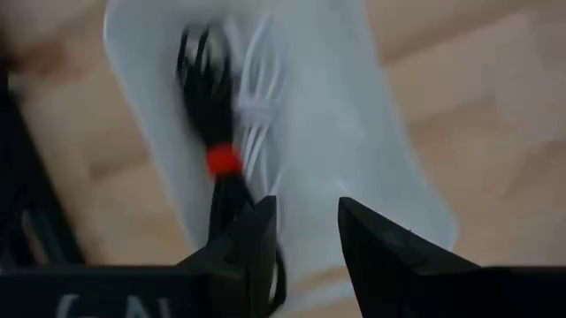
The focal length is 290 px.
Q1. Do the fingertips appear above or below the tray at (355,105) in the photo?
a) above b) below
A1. b

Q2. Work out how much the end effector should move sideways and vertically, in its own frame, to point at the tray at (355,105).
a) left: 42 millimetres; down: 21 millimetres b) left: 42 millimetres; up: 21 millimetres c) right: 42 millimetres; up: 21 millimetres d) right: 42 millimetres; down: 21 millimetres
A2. c

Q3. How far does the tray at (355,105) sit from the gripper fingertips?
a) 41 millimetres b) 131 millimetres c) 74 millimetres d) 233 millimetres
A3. b

